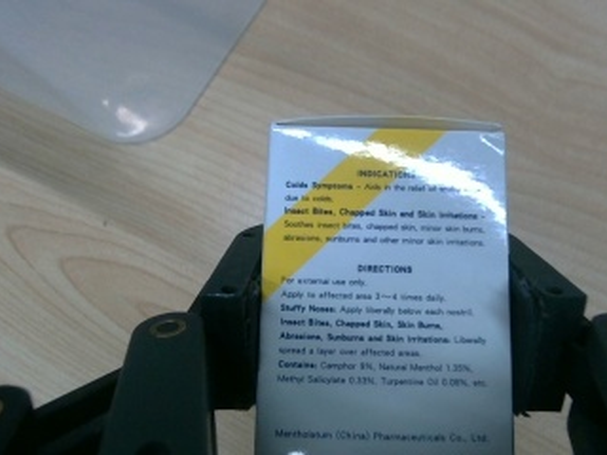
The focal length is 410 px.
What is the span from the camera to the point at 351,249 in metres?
0.079

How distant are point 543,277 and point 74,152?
19.4 centimetres

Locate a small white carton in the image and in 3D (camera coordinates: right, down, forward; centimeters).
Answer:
[387,285], at (1.6, 1.1, 7.7)

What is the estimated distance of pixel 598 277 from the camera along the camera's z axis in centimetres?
15.9

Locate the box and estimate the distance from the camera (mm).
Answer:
(105,57), 205 mm

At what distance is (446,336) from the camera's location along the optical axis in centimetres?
7.5

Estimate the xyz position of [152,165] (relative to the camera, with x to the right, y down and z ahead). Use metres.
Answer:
(-0.066, -0.027, 0.188)

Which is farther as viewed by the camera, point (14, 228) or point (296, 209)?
point (14, 228)

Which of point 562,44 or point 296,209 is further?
point 562,44

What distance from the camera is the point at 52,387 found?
0.165m

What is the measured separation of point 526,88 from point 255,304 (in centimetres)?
17.5

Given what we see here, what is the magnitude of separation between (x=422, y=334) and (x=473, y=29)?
0.589 ft

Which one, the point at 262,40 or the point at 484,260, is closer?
the point at 484,260

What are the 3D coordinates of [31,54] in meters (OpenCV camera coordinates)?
(-0.131, -0.084, 0.209)

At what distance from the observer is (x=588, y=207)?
0.549ft

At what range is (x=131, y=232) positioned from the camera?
0.180 meters

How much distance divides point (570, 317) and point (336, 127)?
0.181 feet

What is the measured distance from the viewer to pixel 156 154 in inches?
7.45

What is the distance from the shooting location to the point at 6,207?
18.7cm
